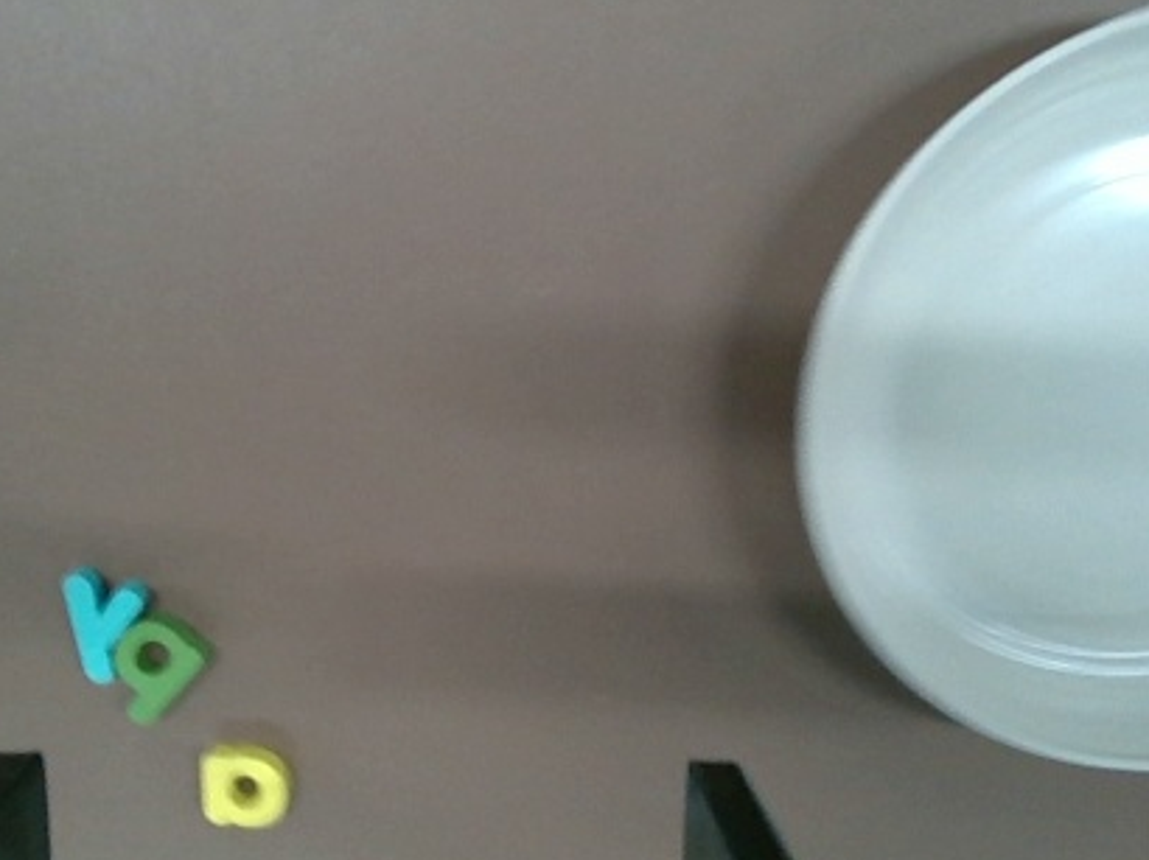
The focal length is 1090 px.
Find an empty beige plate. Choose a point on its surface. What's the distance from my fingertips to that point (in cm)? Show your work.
Where the fingertips would meet: pixel (375, 785), depth ≈ 16.4 cm
Empty beige plate: pixel (1088, 446), depth ≈ 28.9 cm
Forward = object depth − fingertip depth = 28.9 − 16.4 = 12.5 cm
Right of the fingertips ≈ 18.3 cm
Down from the fingertips ≈ -4.5 cm
Total distance = √(forward² + right² + down²) = √(12.5² + 18.3² + (-4.5)²) = 22.6 cm
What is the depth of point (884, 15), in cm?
27.3
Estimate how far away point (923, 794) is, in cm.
32.1
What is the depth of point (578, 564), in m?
0.313
